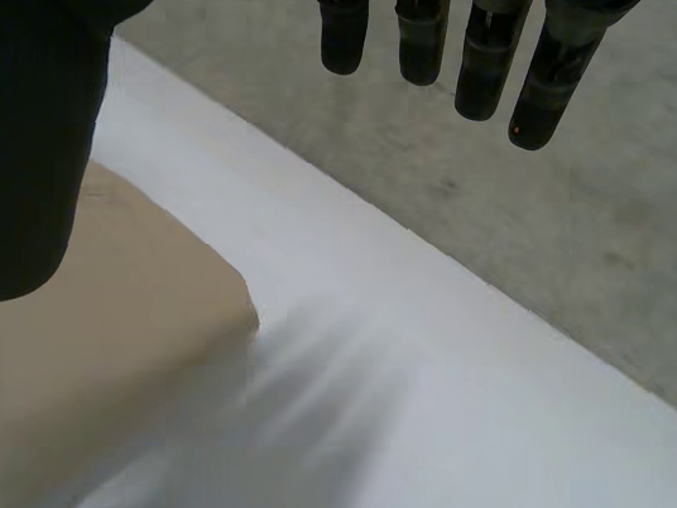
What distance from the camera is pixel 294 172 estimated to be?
0.619m

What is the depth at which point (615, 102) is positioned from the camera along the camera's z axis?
1.750 feet

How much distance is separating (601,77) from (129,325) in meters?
0.525

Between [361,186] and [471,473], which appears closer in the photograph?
[471,473]

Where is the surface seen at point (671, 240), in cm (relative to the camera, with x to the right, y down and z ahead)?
(35.8, -1.4, 54.2)

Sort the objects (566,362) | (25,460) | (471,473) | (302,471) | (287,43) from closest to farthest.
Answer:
1. (25,460)
2. (302,471)
3. (471,473)
4. (566,362)
5. (287,43)

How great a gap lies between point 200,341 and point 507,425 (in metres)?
0.234

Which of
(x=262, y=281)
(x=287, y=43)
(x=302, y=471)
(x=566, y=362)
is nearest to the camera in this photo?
(x=302, y=471)

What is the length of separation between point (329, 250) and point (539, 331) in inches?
11.00

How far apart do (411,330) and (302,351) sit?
0.420 ft

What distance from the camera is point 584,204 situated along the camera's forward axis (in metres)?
0.567

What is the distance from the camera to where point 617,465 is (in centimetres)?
39.8

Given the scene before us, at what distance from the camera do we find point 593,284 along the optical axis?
58.4 centimetres

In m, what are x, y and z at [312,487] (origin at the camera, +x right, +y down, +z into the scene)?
(-0.013, 0.113, 0.239)

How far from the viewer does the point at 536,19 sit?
0.541 meters

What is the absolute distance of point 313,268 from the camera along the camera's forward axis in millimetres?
423

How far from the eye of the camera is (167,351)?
263 mm

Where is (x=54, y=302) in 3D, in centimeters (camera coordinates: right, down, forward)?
(-14.7, 2.5, 25.2)

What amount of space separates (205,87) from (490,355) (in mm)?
546

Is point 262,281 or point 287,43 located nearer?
point 262,281

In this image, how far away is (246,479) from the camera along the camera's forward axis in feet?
0.735

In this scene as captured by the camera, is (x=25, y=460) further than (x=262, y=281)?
No

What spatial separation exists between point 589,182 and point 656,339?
195 millimetres
